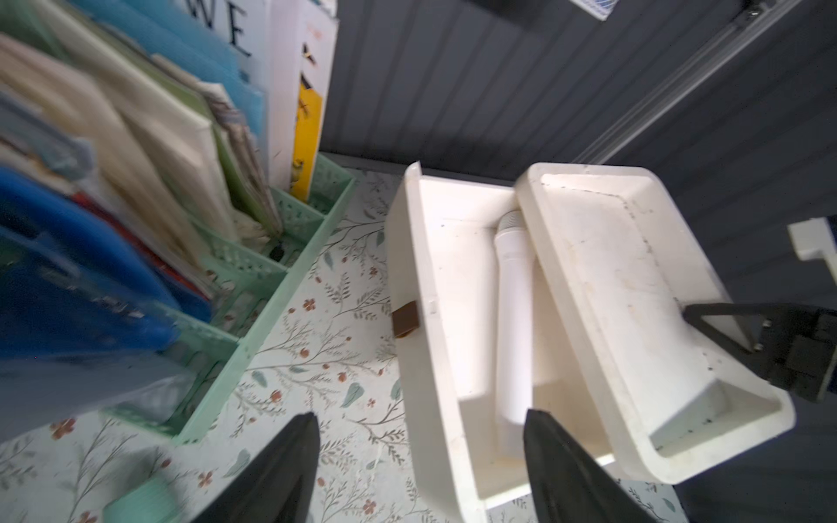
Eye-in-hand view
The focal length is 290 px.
Can I get the width of the white microphone at (515, 256)? No need to be exact. Write numbers in words. Answer: three centimetres
At what distance from the camera does the white microphone at (515, 256) appear? No need to be exact. Write numbers in words. Answer: thirty-one centimetres
